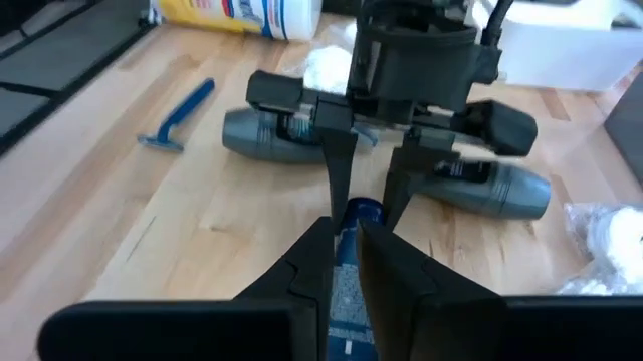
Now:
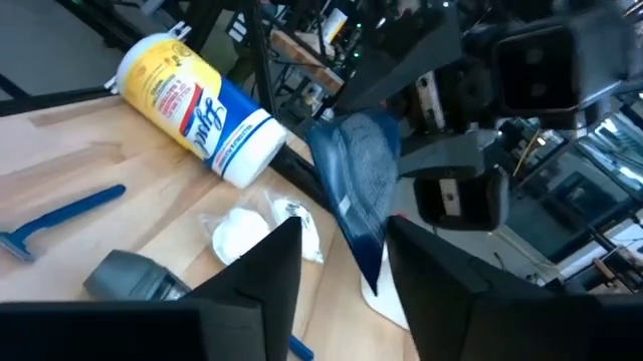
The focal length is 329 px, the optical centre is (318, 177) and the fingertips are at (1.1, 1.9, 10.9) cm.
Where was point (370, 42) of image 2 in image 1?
out of view
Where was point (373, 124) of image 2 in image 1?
out of view
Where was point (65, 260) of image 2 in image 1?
[203, 141]
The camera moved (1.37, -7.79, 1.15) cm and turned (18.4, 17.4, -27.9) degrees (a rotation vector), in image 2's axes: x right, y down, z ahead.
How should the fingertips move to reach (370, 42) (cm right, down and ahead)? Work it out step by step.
Same point in image 1: out of view, so can't triangulate
Depth ~ 19.4 cm
Right of the camera = (x - centre x) * depth / focal length = (370 - 318) * 19.4 / 329 = 3.1 cm
Down from the camera = (y - centre y) * depth / focal length = (42 - 177) * 19.4 / 329 = -8.0 cm
Offset = (right, down, depth) - fingertips = (3.1, -8.0, 19.4) - (1.1, 1.9, 10.9) = (2.0, -9.9, 8.5) cm
Between the fingers? no
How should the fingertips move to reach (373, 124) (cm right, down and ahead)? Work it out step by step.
Same point in image 1: out of view, so can't triangulate
Depth ~ 12.5 cm
Right of the camera = (x - centre x) * depth / focal length = (373 - 318) * 12.5 / 329 = 2.1 cm
Down from the camera = (y - centre y) * depth / focal length = (124 - 177) * 12.5 / 329 = -2.0 cm
Offset = (right, down, depth) - fingertips = (2.1, -2.0, 12.5) - (1.1, 1.9, 10.9) = (1.0, -3.9, 1.6) cm
Between the fingers? no
